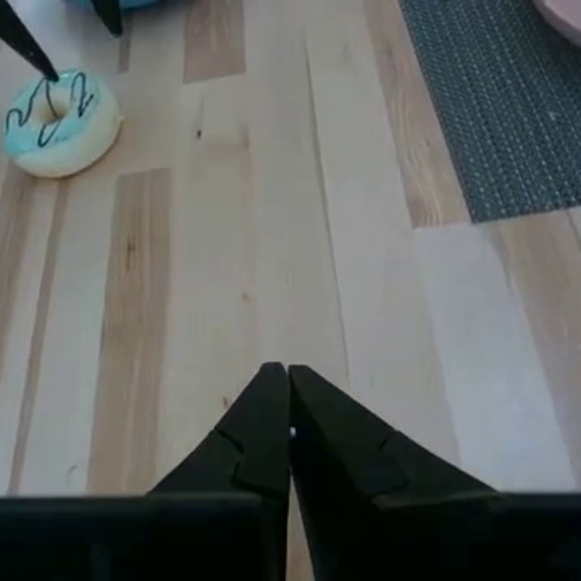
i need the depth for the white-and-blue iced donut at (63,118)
34 centimetres.

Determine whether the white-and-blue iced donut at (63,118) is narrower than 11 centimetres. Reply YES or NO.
YES.

